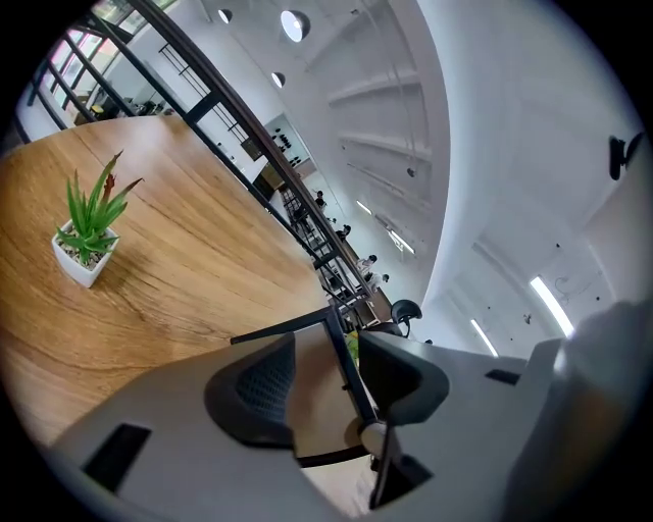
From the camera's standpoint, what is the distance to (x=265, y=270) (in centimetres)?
41.1

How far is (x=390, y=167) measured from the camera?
147.35 inches

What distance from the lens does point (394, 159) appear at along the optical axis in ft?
10.999

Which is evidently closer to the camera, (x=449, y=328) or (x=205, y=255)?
(x=205, y=255)

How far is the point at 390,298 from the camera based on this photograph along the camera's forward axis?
16.351 feet

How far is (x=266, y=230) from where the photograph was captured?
0.577 metres

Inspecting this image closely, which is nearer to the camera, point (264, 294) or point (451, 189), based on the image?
point (264, 294)

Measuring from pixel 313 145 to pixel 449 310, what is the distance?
24.212ft

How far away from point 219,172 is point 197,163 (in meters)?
0.116

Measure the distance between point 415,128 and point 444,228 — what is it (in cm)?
217.9

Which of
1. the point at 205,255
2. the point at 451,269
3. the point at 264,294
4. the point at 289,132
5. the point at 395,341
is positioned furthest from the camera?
the point at 289,132

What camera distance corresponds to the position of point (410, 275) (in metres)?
4.928

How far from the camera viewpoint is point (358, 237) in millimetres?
5738

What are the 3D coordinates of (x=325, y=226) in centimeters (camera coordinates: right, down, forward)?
(-0.6, -22.6, 104.9)

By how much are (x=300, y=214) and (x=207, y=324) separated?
4520 mm

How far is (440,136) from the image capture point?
856 millimetres

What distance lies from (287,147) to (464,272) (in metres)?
7.197

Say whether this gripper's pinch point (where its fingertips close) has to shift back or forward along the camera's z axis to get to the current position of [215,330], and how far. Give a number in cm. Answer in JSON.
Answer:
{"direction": "forward", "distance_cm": 7.1}

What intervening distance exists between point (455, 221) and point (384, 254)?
377.0 centimetres

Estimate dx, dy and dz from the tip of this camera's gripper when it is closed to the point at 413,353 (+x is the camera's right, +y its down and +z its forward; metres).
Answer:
(0.030, -0.012, -0.054)

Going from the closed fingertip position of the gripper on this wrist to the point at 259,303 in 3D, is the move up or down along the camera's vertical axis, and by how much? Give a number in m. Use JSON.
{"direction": "down", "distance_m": 0.042}

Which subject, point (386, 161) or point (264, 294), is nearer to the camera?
point (264, 294)

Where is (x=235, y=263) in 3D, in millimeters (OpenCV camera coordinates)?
(-201, 9, 308)

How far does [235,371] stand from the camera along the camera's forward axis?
49 millimetres

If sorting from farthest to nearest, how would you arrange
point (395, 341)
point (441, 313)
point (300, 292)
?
point (441, 313) → point (300, 292) → point (395, 341)

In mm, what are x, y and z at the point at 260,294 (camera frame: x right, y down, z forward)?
(-151, 80, 332)

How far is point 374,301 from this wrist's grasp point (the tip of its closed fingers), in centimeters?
534.9
